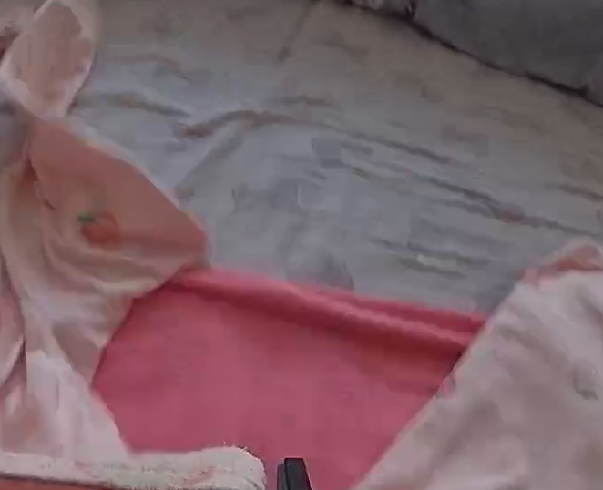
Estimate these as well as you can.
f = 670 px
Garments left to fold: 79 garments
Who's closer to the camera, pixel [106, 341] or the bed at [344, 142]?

pixel [106, 341]

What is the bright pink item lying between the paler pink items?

A piece of cloth

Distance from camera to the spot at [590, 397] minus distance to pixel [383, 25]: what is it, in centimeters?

-37.0 centimeters

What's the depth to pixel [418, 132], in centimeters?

68.5 centimeters

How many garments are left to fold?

There are 79 garments left to fold.

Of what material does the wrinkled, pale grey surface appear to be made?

Fabric

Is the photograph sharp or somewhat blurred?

The photograph is somewhat blurred and lacks fine detail.

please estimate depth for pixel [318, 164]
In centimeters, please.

61.5 centimeters

